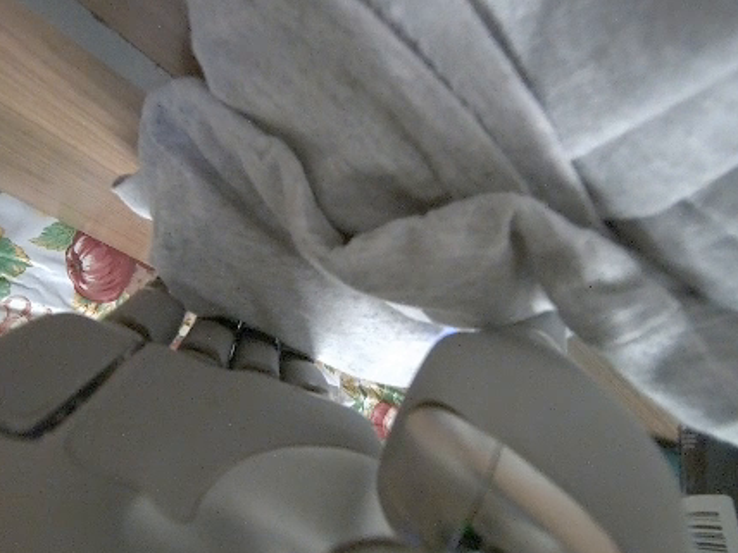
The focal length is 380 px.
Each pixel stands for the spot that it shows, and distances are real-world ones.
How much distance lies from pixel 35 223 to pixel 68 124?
189 mm

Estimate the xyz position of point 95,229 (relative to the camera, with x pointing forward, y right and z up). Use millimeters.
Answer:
(292, -230, 36)

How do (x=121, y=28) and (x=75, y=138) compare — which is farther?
(x=75, y=138)

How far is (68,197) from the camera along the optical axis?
24.3cm

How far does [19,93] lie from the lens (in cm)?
14.8

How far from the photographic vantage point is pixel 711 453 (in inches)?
7.75

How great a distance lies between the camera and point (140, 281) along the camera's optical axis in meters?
0.354

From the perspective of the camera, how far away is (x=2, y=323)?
268 mm

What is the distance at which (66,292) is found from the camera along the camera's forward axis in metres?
0.305

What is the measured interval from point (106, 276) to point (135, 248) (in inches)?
1.97

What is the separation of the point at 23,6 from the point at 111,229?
0.207 metres

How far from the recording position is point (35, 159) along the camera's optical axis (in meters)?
0.201

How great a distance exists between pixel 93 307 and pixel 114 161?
0.676 ft

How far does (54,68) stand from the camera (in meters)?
0.128

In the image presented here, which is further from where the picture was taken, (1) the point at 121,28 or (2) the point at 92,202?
(2) the point at 92,202

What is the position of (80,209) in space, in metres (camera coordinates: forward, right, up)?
(0.257, -0.216, 0.046)
